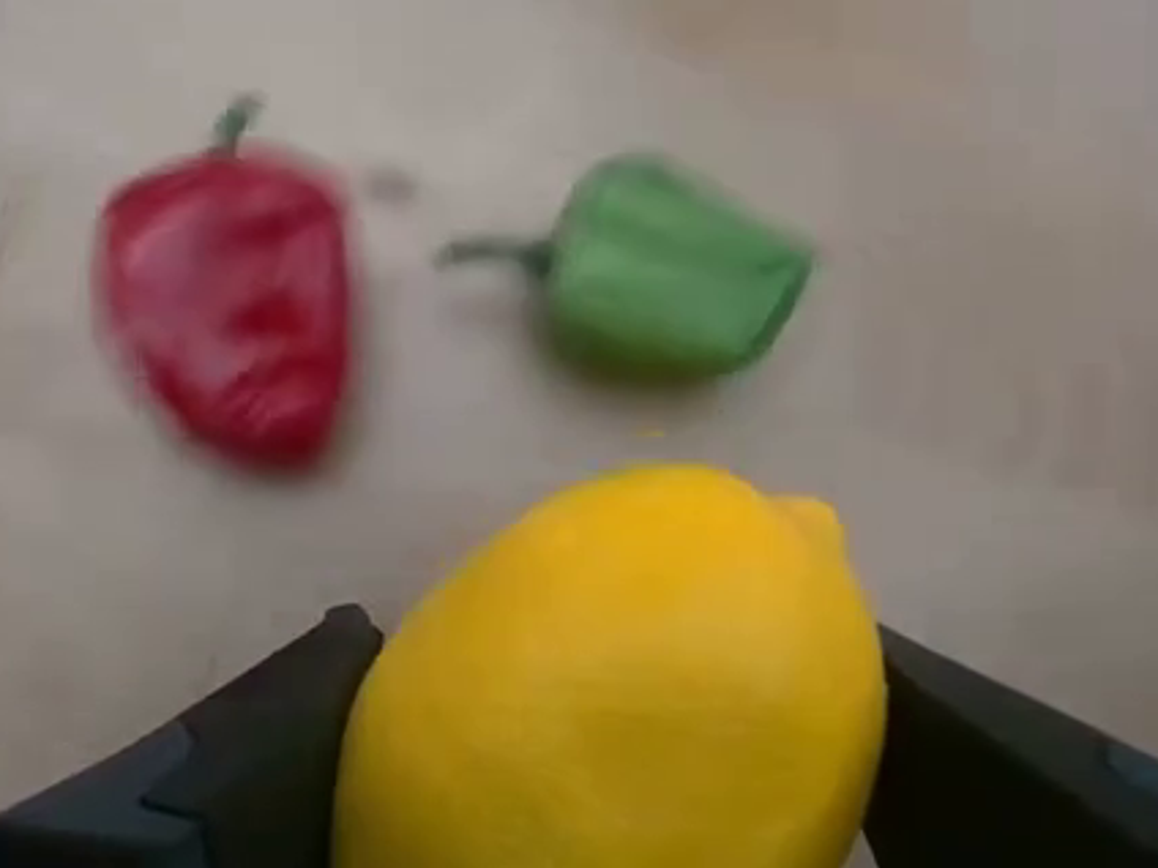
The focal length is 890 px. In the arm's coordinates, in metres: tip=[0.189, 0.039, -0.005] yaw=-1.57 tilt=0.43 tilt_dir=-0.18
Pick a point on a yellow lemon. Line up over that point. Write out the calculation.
Yellow lemon: pixel (613, 735)
Spot straight below the gripper: (624, 647)
Gap right in the picture ≈ -0.007 m
Gap up in the picture ≈ -0.004 m
Picture right, in the arm's axes = (cos(yaw), sin(yaw)) = (cos(-1.57), sin(-1.57)) = (0.001, -1.000)
Picture up, in the arm's axes = (-sin(yaw), cos(yaw)) = (1.000, 0.001)
Move = gap right × picture right + gap up × picture up = -0.007 × (0.001, -1.000) + (-0.004) × (1.000, 0.001) = (-0.004, 0.007) m
New position = tip + move = (0.189, 0.039) + (-0.004, 0.007) = (0.185, 0.046) m
Distance to move = √((-0.004)² + 0.007²) = 0.008 m
Lined up to begin with (within 0.02 m)? 0.008 < 0.02, so yes
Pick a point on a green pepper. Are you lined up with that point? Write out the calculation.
Green pepper: pixel (662, 263)
Spot straight below the gripper: (624, 647)
Gap right in the picture ≈ 0.003 m
Gap up in the picture ≈ 0.045 m
Picture right, in the arm's axes = (cos(yaw), sin(yaw)) = (cos(-1.57), sin(-1.57)) = (0.001, -1.000)
Picture up, in the arm's axes = (-sin(yaw), cos(yaw)) = (1.000, 0.001)
Move = gap right × picture right + gap up × picture up = 0.003 × (0.001, -1.000) + 0.045 × (1.000, 0.001) = (0.045, -0.003) m
New position = tip + move = (0.189, 0.039) + (0.045, -0.003) = (0.234, 0.036) m
Distance to move = √(0.045² + (-0.003)²) = 0.045 m
Lined up (within 0.02 m)? 0.045 ≥ 0.02, so no
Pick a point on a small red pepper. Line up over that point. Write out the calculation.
Small red pepper: pixel (228, 296)
Spot straight below the gripper: (624, 647)
Gap right in the picture ≈ -0.046 m
Gap up in the picture ≈ 0.040 m
Picture right, in the arm's axes = (cos(yaw), sin(yaw)) = (cos(-1.57), sin(-1.57)) = (0.001, -1.000)
Picture up, in the arm's axes = (-sin(yaw), cos(yaw)) = (1.000, 0.001)
Move = gap right × picture right + gap up × picture up = -0.046 × (0.001, -1.000) + 0.040 × (1.000, 0.001) = (0.040, 0.046) m
New position = tip + move = (0.189, 0.039) + (0.040, 0.046) = (0.229, 0.085) m
Distance to move = √(0.040² + 0.046²) = 0.061 m
Lined up to begin with (within 0.02 m)? 0.061 ≥ 0.02, so no
